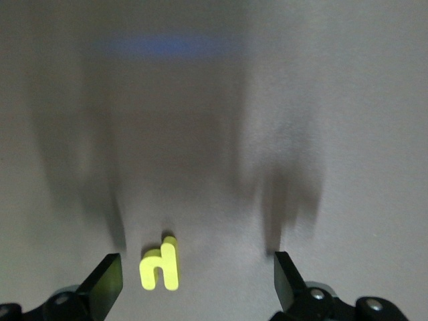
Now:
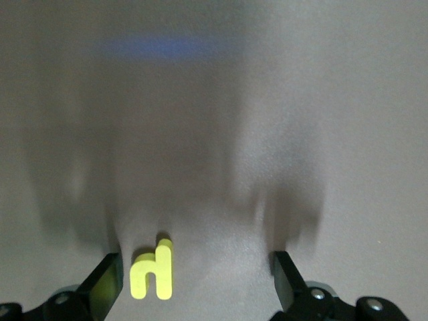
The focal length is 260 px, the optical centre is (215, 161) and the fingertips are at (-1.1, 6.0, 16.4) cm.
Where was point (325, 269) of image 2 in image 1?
[322, 261]
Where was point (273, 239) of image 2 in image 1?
[270, 231]
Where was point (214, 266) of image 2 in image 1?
[216, 260]
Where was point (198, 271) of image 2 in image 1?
[202, 264]
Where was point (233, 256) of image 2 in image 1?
[233, 251]
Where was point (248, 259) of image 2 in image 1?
[248, 253]
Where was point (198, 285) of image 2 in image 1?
[203, 276]
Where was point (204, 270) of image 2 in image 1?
[208, 263]
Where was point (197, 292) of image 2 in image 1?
[202, 283]
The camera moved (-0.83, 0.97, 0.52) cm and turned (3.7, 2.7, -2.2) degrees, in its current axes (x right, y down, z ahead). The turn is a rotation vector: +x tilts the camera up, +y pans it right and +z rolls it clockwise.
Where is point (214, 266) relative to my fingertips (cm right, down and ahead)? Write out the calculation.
Match in image 1: (216, 260)
Lens distortion: small
With the camera's turn undone = (216, 260) rotated by (-3.7, -2.7, 2.2) degrees = (199, 280)
Shift in x = 199 - 214 = -15 px
Pixels from centre = 199 - 215 = -16 px
Depth = (focal length * move right - pixels from centre * move ahead) / shift = (260 * (-0.83) - (-16) * 0.52) / (-15) = (-215.8 - (-8.32)) / (-15) = -207.48 / (-15) = 13.8 cm
Right of the camera = (x - centre x) * depth / focal length = (214 - 215) * 13.8 / 260 = -0.1 cm
Down from the camera = (y - centre y) * depth / focal length = (266 - 161) * 13.8 / 260 = 5.6 cm
Offset = (right, down, depth) - fingertips = (-0.1, 5.6, 13.8) - (-1.1, 6.0, 16.4) = (1.0, -0.4, -2.6) cm
Would the fingertips close on that exact spot? yes
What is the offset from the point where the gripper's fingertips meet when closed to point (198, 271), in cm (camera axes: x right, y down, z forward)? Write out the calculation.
Match in image 1: (202, 264)
Lens distortion: small
With the camera's turn undone = (202, 264) rotated by (-3.7, -2.7, 2.2) degrees = (185, 284)
Shift in x = 185 - 198 = -13 px
Pixels from centre = 185 - 215 = -30 px
Depth = (focal length * move right - pixels from centre * move ahead) / shift = (260 * (-0.83) - (-30) * 0.52) / (-13) = (-215.8 - (-15.6)) / (-13) = -200.2 / (-13) = 15.4 cm
Right of the camera = (x - centre x) * depth / focal length = (198 - 215) * 15.4 / 260 = -1.0 cm
Down from the camera = (y - centre y) * depth / focal length = (271 - 161) * 15.4 / 260 = 6.5 cm
Offset = (right, down, depth) - fingertips = (-1.0, 6.5, 15.4) - (-1.1, 6.0, 16.4) = (0.1, 0.5, -1.0) cm
Would the fingertips close on that exact spot? yes
